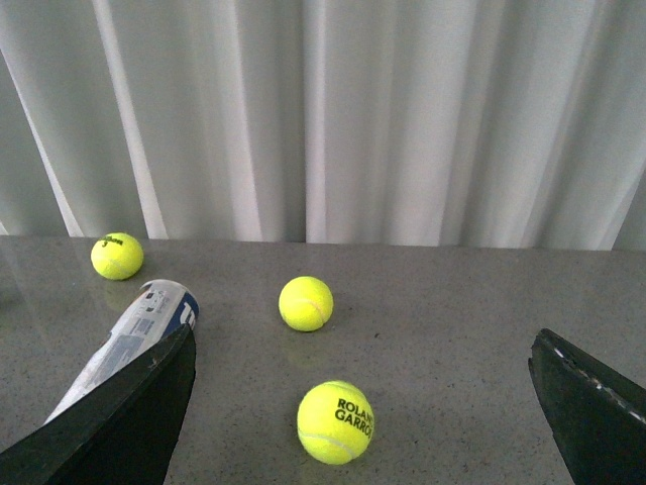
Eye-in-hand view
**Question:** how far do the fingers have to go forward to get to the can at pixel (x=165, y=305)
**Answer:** 26.9 cm

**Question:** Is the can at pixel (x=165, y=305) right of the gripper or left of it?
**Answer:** left

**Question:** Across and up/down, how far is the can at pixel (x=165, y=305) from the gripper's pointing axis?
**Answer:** left 18.1 cm; down 20.4 cm

